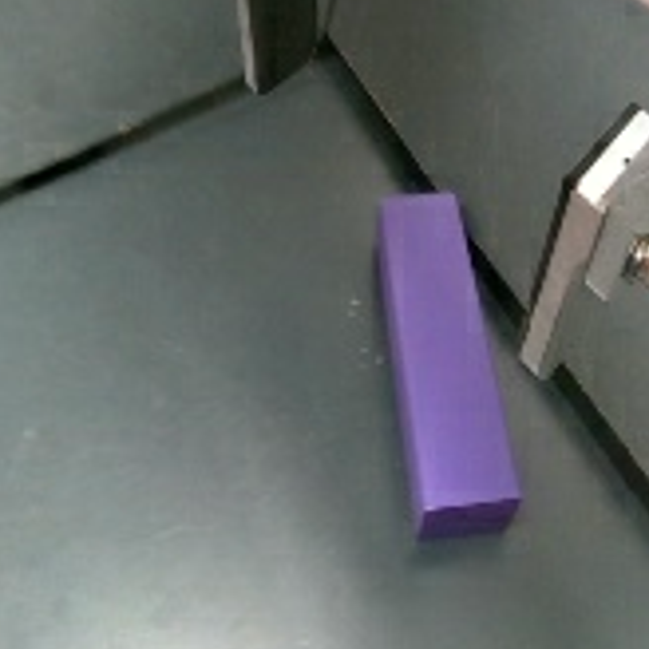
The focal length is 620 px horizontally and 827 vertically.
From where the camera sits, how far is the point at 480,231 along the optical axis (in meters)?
0.249

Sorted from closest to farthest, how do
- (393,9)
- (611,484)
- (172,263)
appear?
1. (611,484)
2. (172,263)
3. (393,9)

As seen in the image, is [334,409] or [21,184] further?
[21,184]

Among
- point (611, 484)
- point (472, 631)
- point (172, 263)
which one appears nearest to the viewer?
point (472, 631)

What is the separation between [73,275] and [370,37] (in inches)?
6.13

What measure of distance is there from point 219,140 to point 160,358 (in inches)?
3.61

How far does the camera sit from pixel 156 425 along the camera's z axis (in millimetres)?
226

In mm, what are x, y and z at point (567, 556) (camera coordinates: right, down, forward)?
(82, 58, 205)

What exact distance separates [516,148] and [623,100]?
41 millimetres

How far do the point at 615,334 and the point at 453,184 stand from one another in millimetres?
81

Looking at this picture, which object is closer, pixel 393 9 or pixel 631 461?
pixel 631 461

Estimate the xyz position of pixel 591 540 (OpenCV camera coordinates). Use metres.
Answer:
(0.091, 0.055, 0.207)

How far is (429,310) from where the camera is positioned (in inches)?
8.80

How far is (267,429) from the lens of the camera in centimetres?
22.6

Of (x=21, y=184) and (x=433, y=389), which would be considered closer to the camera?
(x=433, y=389)

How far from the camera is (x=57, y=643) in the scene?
0.634 feet

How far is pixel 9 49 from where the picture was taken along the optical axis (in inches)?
10.24

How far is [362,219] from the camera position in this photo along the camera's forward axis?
10.64 inches

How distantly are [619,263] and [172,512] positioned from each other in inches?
6.21

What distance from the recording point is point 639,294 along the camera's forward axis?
211mm

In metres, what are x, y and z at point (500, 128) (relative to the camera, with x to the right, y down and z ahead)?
(0.072, -0.060, 0.248)

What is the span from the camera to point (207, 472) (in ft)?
0.715

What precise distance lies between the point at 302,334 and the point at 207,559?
73mm
